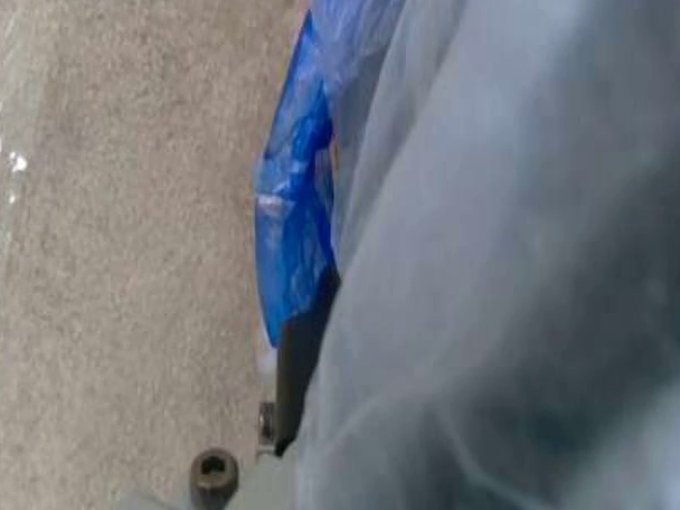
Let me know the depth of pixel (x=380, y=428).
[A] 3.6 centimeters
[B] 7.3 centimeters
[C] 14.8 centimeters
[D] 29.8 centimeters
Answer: [B] 7.3 centimeters
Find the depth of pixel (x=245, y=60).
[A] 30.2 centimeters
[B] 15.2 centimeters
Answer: [A] 30.2 centimeters
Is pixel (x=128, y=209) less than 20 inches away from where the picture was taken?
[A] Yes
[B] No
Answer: [A] Yes
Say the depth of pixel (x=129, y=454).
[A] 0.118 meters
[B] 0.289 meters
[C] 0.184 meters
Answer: [B] 0.289 meters
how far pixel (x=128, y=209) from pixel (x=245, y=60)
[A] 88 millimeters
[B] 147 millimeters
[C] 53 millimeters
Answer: [A] 88 millimeters
